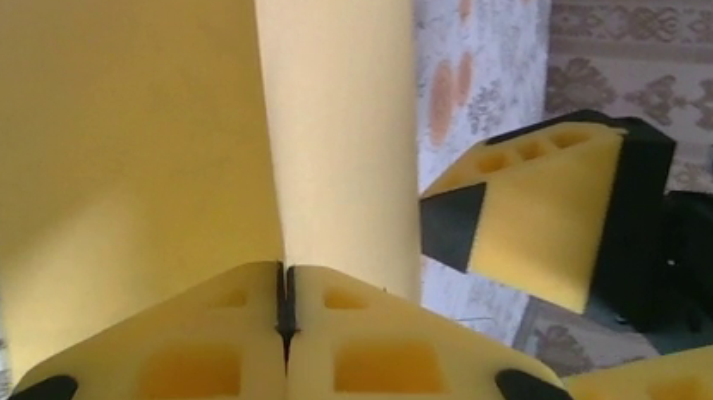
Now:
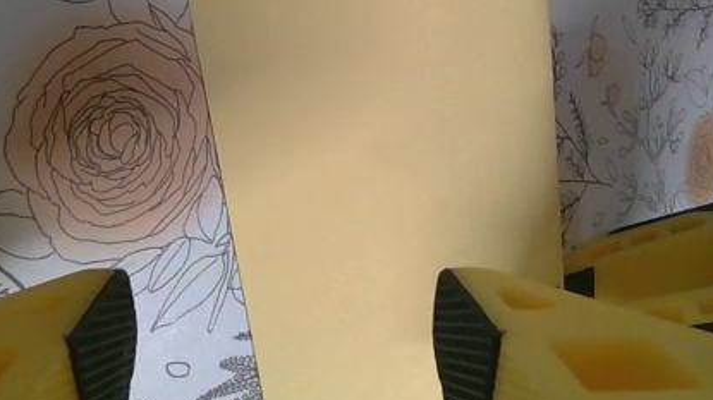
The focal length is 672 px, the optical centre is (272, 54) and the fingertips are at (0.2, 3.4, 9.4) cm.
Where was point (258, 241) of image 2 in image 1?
[24, 211]
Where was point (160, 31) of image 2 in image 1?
out of view
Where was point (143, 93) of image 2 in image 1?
out of view
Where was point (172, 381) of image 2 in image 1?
out of view
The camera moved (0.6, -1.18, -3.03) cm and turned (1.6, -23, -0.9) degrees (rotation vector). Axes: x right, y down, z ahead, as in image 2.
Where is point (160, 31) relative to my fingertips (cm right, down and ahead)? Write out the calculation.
Match in image 1: out of view, so can't triangulate
Depth ≈ 11.7 cm
Right of the camera = (x - centre x) · depth / focal length = (160 - 272) · 11.7 / 672 = -1.9 cm
Down from the camera = (y - centre y) · depth / focal length = (31 - 54) · 11.7 / 672 = -0.4 cm
From the fingertips = (right, down, depth) - fingertips = (-1.9, -0.4, 11.7) - (0.2, 3.4, 9.4) = (-2.1, -3.8, 2.3) cm
Between the fingers? no
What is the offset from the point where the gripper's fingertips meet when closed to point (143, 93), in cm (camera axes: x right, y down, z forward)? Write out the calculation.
Match in image 1: out of view, so can't triangulate
Depth ≈ 11.6 cm
Right of the camera = (x - centre x) · depth / focal length = (143 - 272) · 11.6 / 672 = -2.2 cm
Down from the camera = (y - centre y) · depth / focal length = (93 - 54) · 11.6 / 672 = 0.7 cm
From the fingertips = (right, down, depth) - fingertips = (-2.2, 0.7, 11.6) - (0.2, 3.4, 9.4) = (-2.4, -2.7, 2.2) cm
Between the fingers? no
